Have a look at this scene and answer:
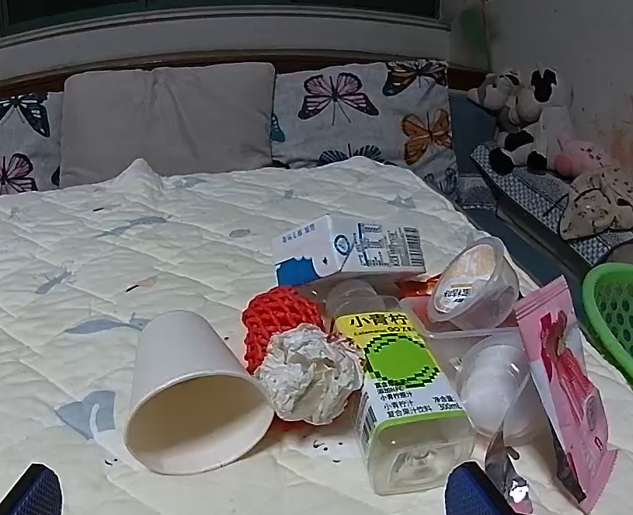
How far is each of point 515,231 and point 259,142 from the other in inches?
31.62

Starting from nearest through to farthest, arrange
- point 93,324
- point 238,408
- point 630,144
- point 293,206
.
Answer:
point 238,408 < point 93,324 < point 293,206 < point 630,144

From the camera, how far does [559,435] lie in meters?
0.212

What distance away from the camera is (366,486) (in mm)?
234

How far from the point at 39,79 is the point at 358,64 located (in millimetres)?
1027

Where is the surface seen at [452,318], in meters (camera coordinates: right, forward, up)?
(0.085, 0.287, -0.036)

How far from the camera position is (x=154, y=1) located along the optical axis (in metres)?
1.846

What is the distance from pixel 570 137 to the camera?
128.0cm

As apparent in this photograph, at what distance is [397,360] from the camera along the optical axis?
263mm

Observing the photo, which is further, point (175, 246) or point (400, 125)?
point (400, 125)

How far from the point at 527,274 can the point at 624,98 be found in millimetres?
1036

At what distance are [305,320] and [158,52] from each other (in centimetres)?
192.3

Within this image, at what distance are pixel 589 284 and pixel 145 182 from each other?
0.553 metres

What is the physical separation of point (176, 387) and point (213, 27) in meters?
1.991

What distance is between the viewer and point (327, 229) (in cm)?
31.8

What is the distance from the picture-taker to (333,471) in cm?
24.2

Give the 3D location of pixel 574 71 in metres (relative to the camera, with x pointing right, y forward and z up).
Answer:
(0.844, 1.309, 0.625)

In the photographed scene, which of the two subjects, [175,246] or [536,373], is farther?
[175,246]

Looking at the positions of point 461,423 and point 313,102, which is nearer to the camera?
point 461,423

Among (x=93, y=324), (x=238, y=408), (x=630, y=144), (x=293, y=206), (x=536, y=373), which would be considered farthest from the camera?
(x=630, y=144)

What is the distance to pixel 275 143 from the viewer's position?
4.192ft

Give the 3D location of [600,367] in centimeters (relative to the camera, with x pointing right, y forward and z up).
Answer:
(23.6, 33.5, -7.8)

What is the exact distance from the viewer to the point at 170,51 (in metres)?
1.864
